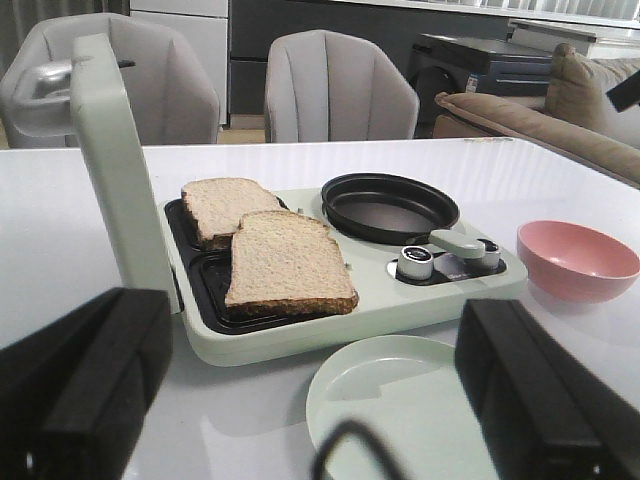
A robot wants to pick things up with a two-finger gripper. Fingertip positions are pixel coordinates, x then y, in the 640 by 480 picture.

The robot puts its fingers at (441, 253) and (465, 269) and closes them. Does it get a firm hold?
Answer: No

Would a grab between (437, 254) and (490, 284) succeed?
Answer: No

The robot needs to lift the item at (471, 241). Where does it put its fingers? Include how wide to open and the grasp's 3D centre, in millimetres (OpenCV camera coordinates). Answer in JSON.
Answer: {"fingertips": [[423, 244], [486, 280]], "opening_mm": 77, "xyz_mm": [131, 41, 486]}

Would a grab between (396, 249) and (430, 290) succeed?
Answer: Yes

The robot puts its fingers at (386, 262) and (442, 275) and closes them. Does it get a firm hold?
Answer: No

